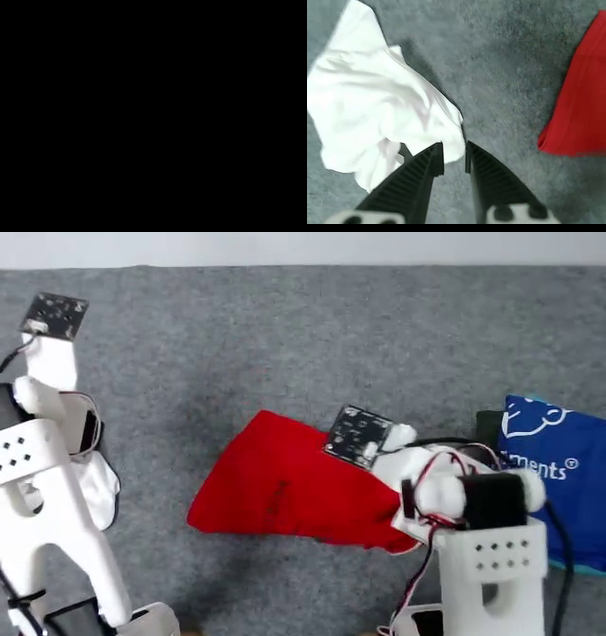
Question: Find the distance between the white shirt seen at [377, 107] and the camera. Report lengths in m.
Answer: 0.217 metres

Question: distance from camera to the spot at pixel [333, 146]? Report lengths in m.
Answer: 0.233 metres

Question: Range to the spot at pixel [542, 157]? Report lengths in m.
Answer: 0.255 metres

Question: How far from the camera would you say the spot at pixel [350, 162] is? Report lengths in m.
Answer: 0.235 metres

